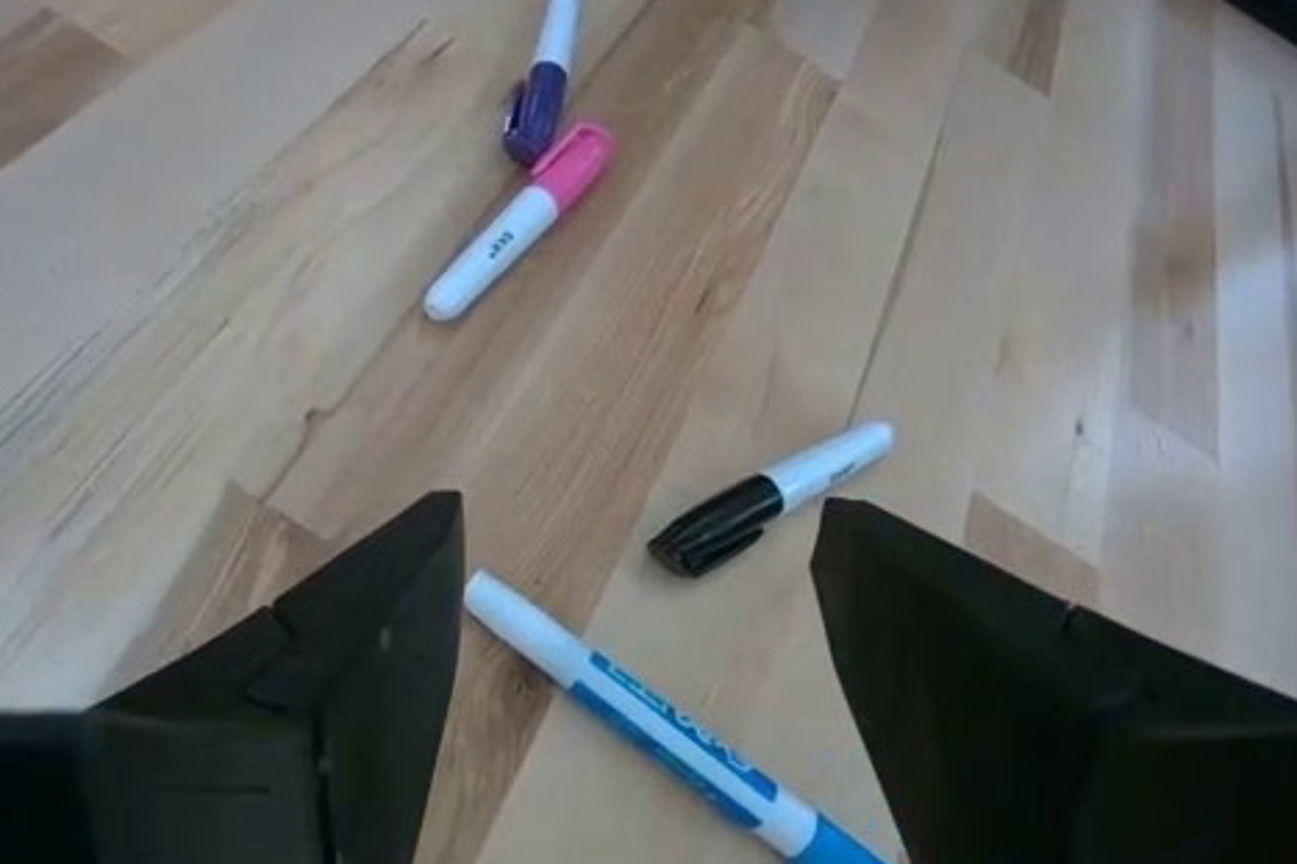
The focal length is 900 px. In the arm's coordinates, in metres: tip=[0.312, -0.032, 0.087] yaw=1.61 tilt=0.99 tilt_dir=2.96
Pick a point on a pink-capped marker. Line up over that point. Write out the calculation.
Pink-capped marker: at (515, 223)
Going straight down, the gripper lands at: (471, 728)
Error right in the picture: about 0.001 m
Error up in the picture: about 0.126 m
Picture right, in the arm's axes = (cos(yaw), sin(yaw)) = (cos(1.61), sin(1.61)) = (-0.039, 0.999)
Picture up, in the arm's axes = (-sin(yaw), cos(yaw)) = (-0.999, -0.039)
Move = error right * picture right + error up * picture up = 0.001 * (-0.039, 0.999) + 0.126 * (-0.999, -0.039) = (-0.126, -0.004) m
Goal = tip + move = (0.312, -0.032) + (-0.126, -0.004) = (0.186, -0.036) m
Length of the move = sqrt((-0.126)^2 + (-0.004)^2) = 0.126 m
Lined up to begin with (within 0.02 m)? 0.126 >= 0.02, so no
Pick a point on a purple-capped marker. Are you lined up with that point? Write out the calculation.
Purple-capped marker: at (545, 76)
Going straight down, the gripper lands at: (471, 728)
Error right in the picture: about 0.008 m
Error up in the picture: about 0.189 m
Picture right, in the arm's axes = (cos(yaw), sin(yaw)) = (cos(1.61), sin(1.61)) = (-0.039, 0.999)
Picture up, in the arm's axes = (-sin(yaw), cos(yaw)) = (-0.999, -0.039)
Move = error right * picture right + error up * picture up = 0.008 * (-0.039, 0.999) + 0.189 * (-0.999, -0.039) = (-0.189, 0.001) m
Goal = tip + move = (0.312, -0.032) + (-0.189, 0.001) = (0.123, -0.031) m
Length of the move = sqrt((-0.189)^2 + 0.001^2) = 0.189 m
Lined up (within 0.02 m)? 0.189 >= 0.02, so no
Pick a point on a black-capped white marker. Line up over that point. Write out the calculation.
Black-capped white marker: at (765, 498)
Going straight down, the gripper lands at: (471, 728)
Error right in the picture: about 0.069 m
Error up in the picture: about 0.057 m
Picture right, in the arm's axes = (cos(yaw), sin(yaw)) = (cos(1.61), sin(1.61)) = (-0.039, 0.999)
Picture up, in the arm's axes = (-sin(yaw), cos(yaw)) = (-0.999, -0.039)
Move = error right * picture right + error up * picture up = 0.069 * (-0.039, 0.999) + 0.057 * (-0.999, -0.039) = (-0.060, 0.067) m
Goal = tip + move = (0.312, -0.032) + (-0.060, 0.067) = (0.252, 0.035) m
Length of the move = sqrt((-0.060)^2 + 0.067^2) = 0.090 m
Lined up to begin with (within 0.02 m)? 0.090 >= 0.02, so no
